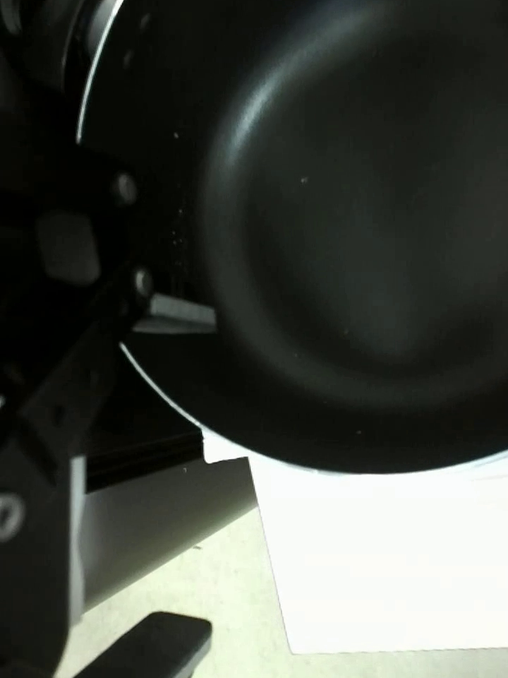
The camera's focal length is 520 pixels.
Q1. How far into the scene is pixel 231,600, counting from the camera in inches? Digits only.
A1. 50.9

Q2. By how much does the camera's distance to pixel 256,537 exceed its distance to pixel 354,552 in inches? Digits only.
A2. 39.4

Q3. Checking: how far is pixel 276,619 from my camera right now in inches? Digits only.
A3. 49.1

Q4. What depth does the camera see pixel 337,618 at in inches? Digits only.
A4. 10.8

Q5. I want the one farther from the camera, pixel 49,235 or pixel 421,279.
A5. pixel 421,279

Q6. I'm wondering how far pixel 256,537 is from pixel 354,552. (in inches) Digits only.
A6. 42.3

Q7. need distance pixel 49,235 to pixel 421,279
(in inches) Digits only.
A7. 7.4

